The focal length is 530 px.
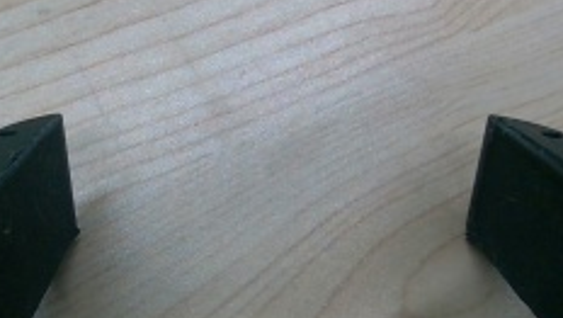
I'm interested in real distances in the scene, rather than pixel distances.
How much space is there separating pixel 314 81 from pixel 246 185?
0.096ft

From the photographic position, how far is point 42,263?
8.1 centimetres

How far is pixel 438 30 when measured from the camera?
12.7cm

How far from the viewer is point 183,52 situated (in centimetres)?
11.9

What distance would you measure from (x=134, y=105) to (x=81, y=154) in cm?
1.5

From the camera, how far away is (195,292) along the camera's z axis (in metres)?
0.097

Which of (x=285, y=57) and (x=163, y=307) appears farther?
(x=285, y=57)

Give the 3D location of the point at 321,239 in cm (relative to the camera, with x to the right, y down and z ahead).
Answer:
(0.8, 1.6, 10.3)

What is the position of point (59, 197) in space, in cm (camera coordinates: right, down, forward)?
(-3.7, 0.7, 8.6)

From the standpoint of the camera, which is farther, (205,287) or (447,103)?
(447,103)

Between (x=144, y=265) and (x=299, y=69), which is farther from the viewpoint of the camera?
(x=299, y=69)

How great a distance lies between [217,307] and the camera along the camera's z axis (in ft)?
0.314

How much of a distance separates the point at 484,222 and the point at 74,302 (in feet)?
0.251

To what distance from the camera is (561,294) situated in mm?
79

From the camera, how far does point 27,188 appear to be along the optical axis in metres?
0.076

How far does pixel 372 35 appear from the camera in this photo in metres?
0.125

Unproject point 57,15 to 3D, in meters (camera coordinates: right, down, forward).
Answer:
(-0.053, -0.033, 0.120)

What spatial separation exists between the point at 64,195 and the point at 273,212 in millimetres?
40

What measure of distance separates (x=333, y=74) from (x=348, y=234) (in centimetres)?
3.7

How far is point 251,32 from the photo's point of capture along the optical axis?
0.122m
